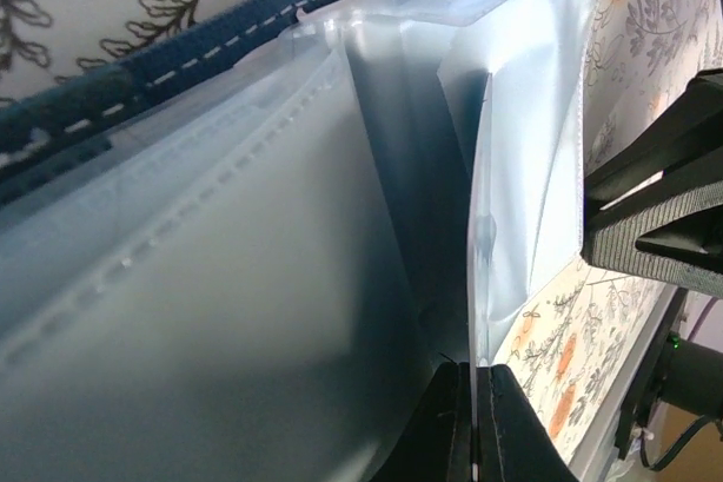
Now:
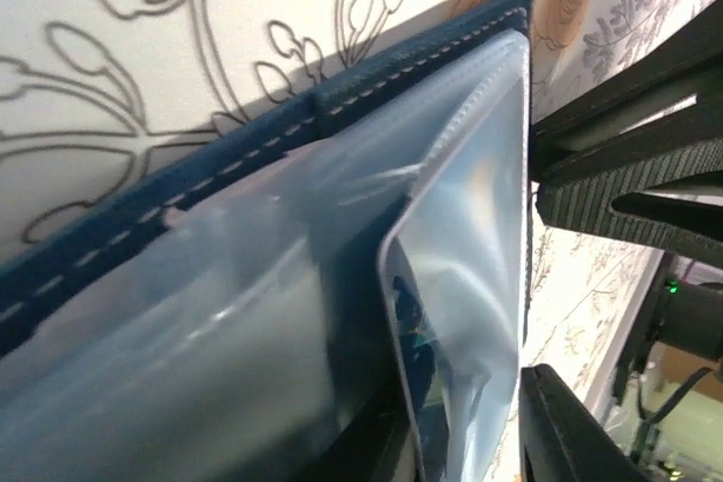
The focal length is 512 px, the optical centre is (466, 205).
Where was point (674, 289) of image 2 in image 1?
[676, 345]
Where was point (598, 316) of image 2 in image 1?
[612, 321]
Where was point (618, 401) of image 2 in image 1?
[621, 453]
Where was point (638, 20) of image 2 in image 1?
[662, 28]
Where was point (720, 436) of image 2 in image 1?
out of view
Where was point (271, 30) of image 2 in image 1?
out of view
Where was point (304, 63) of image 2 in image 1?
out of view
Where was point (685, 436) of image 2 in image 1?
out of view
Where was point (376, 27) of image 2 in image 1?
out of view
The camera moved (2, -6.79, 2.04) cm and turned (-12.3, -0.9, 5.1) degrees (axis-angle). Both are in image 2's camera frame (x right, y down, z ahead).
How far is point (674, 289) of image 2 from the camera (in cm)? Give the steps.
In image 1: (676, 345)
Lens distortion: small
Corrected for the turn = (676, 345) rotated by (12.3, 0.9, -5.1) degrees = (685, 214)
Shift in y = 214 - 289 = -75 px
Pixels from centre = 214 - 205 = 9 px
Depth = (focal length * move down - pixels from centre * move ahead) / shift = (512 * (-6.79) - 9 * 2.04) / (-75) = (-3476.48 - 18.36) / (-75) = -3494.84 / (-75) = 46.6 cm
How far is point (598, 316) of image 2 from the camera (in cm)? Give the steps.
In image 1: (612, 321)
Lens distortion: small
Corrected for the turn = (612, 321) rotated by (12.3, 0.9, -5.1) degrees = (622, 196)
Shift in y = 196 - 316 = -120 px
Pixels from centre = 196 - 205 = -9 px
Depth = (focal length * move down - pixels from centre * move ahead) / shift = (512 * (-6.79) - (-9) * 2.04) / (-120) = (-3476.48 - (-18.36)) / (-120) = -3458.12 / (-120) = 28.8 cm
